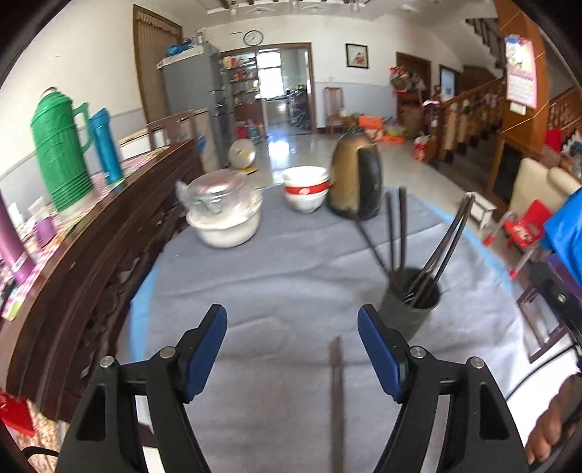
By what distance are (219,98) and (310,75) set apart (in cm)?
212.9

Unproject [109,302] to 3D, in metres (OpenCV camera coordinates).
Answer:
(-0.366, 0.107, 0.334)

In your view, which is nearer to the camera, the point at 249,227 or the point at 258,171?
the point at 249,227

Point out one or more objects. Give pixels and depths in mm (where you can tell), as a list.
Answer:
- clear plastic bag [223, 215]
- red band [305, 189]
- grey cloth-covered round counter [276, 269]: 449 mm

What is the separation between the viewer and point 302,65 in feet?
11.071

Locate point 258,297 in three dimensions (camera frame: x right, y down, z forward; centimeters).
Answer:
(-5.9, 8.6, 39.8)

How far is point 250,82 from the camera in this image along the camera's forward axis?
338.3cm

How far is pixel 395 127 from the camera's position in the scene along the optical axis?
138.63 inches

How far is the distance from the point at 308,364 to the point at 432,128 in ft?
11.196

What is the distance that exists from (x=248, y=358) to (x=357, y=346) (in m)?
0.165

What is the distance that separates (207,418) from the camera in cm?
22.9

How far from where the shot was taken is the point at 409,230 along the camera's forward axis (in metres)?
0.513

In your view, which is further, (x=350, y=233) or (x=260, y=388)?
(x=350, y=233)

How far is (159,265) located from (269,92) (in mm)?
4644

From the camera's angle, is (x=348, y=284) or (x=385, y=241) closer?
(x=348, y=284)

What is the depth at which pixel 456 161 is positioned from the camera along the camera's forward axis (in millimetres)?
2224

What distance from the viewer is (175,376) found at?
0.064m

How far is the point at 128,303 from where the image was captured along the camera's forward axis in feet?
1.262
